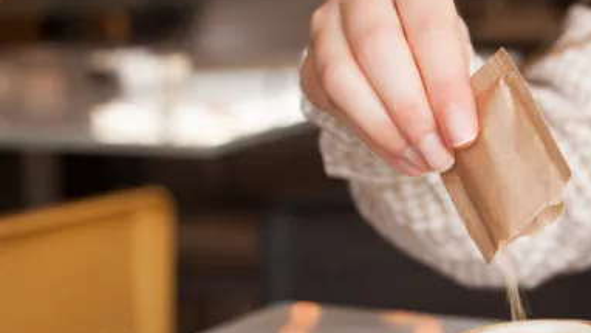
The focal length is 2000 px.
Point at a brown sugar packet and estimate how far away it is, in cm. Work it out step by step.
Pixel: (506, 163)
Opposite edges: (491, 262), (506, 53)
Span in pixels = √((506 − 491)² + (262 − 53)²) = 210 px
Actual span ≈ 9.7 cm
Distance = focal length × actual span ÷ span in pixels = 2000 × 9.7 ÷ 210 = 92.4 cm
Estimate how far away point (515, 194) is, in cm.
91.3
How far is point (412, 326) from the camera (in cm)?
120.0
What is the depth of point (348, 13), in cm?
101.8
